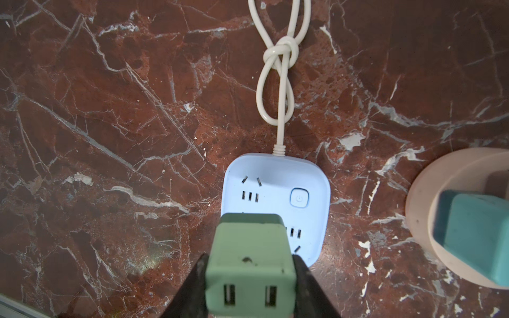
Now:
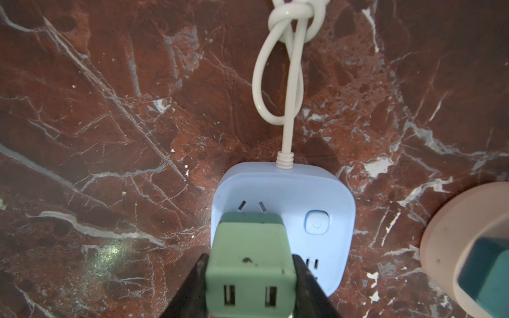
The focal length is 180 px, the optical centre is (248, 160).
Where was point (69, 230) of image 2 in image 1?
[127, 201]
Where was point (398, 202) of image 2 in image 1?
[376, 171]
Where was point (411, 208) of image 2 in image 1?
[389, 177]
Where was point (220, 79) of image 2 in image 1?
[225, 86]
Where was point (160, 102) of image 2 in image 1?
[188, 105]
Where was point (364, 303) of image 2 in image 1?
[361, 274]
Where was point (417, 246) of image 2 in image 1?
[403, 214]
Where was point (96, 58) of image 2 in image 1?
[151, 81]
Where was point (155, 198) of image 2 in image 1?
[183, 174]
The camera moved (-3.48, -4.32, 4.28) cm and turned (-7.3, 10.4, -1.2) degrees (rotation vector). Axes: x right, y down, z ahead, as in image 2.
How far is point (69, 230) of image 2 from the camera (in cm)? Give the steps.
Match in image 1: (127, 201)
Lens distortion: small
Without the rotation = (127, 201) rotated by (7.3, -10.4, 1.2) degrees = (75, 179)
Shift in y = 179 - 230 = -51 px
Pixels from centre = 179 - 160 = 19 px
Depth = (focal length * move down - pixels from centre * move ahead) / shift = (180 * (-4.32) - 19 * 4.28) / (-51) = (-777.6 - 81.32) / (-51) = -858.92 / (-51) = 16.8 cm
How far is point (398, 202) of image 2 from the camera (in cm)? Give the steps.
Match in image 1: (376, 171)
Lens distortion: small
Without the rotation = (376, 171) rotated by (7.3, -10.4, 1.2) degrees = (332, 150)
Shift in x = 332 - 398 = -66 px
Pixels from centre = 332 - 248 = 84 px
Depth = (focal length * move right - pixels from centre * move ahead) / shift = (180 * (-3.48) - 84 * 4.28) / (-66) = (-626.4 - 359.52) / (-66) = -985.92 / (-66) = 14.9 cm
